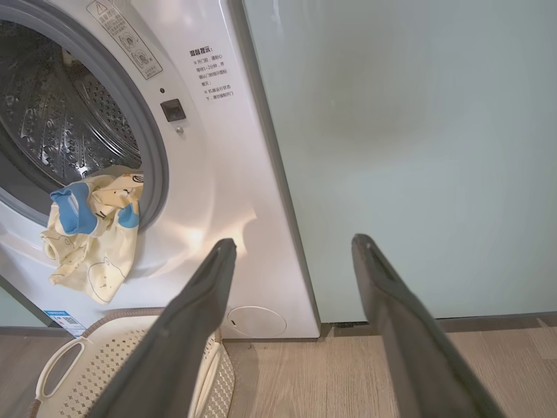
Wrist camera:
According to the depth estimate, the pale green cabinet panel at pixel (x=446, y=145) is 285 millimetres from the camera.
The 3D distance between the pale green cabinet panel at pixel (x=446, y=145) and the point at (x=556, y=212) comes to 178 millimetres.
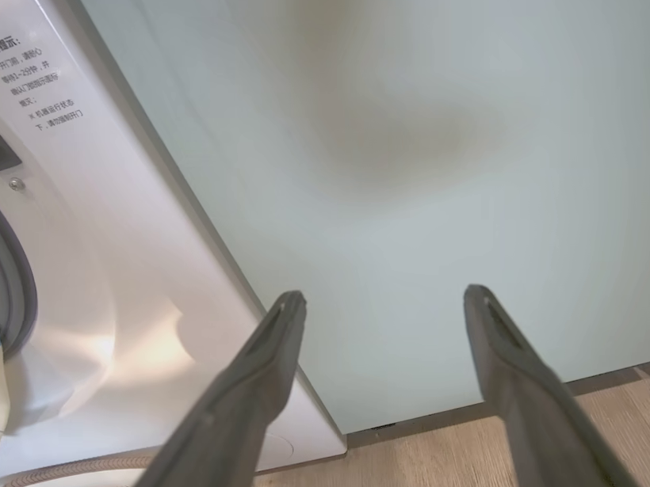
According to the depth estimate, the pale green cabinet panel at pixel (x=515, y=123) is 233 millimetres from the camera.
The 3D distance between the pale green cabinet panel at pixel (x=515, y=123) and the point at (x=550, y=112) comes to 23 millimetres.
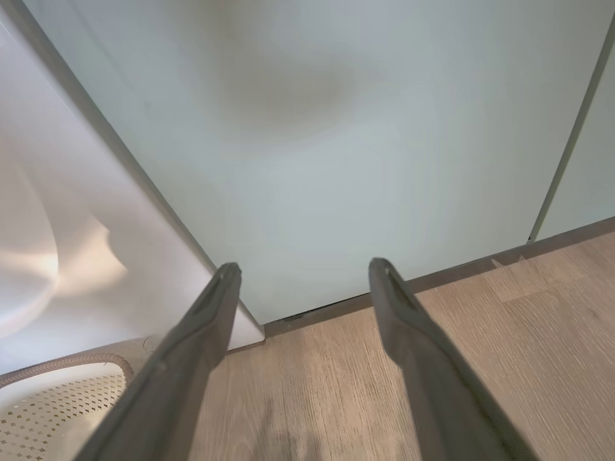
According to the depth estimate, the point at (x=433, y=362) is 72 millimetres from the camera.
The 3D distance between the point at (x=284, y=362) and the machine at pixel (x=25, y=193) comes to 403 millimetres.
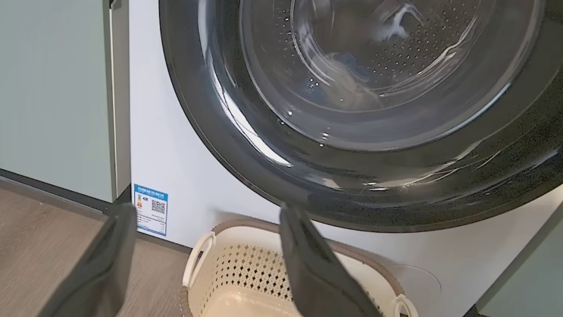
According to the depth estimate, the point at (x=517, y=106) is 431 millimetres from the camera.
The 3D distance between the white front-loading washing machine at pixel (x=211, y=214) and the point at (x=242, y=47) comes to 295 millimetres.
